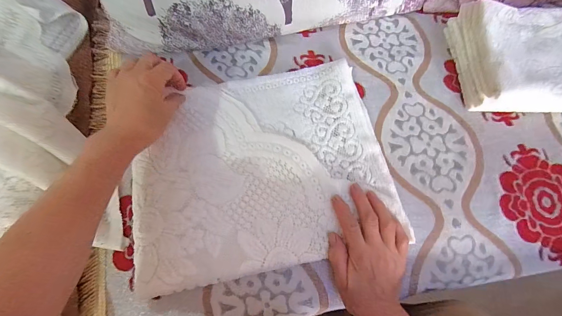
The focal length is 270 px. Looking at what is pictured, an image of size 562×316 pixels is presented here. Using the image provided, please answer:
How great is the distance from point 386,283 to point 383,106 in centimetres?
27.6

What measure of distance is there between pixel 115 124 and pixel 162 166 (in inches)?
3.89

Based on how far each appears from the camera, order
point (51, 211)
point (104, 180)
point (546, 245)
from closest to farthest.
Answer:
1. point (51, 211)
2. point (104, 180)
3. point (546, 245)

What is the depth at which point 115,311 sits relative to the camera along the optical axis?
0.358 m

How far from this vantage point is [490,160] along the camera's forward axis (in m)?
0.425

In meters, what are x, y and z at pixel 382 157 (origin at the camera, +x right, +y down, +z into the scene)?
(0.158, 0.000, 0.419)

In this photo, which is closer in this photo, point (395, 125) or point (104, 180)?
point (104, 180)

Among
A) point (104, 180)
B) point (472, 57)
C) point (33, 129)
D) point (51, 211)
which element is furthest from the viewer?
point (472, 57)

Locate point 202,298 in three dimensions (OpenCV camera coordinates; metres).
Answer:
(-0.105, 0.189, 0.360)

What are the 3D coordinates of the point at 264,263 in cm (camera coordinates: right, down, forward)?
(-2.1, 13.5, 34.6)

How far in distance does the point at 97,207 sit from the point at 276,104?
28.7 centimetres

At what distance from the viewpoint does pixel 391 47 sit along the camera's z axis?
506 mm

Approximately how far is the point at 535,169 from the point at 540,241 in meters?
0.108

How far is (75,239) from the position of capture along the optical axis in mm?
268

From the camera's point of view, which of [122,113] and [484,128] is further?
[484,128]

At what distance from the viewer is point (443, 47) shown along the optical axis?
1.672 ft

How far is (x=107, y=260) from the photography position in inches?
14.74

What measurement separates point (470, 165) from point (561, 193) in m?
0.136

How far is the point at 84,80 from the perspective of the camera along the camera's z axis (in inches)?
18.49

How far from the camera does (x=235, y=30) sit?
45.1 cm

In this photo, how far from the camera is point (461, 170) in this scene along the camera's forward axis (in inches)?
16.48

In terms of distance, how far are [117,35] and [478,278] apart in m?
0.681

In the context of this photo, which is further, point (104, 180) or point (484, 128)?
point (484, 128)
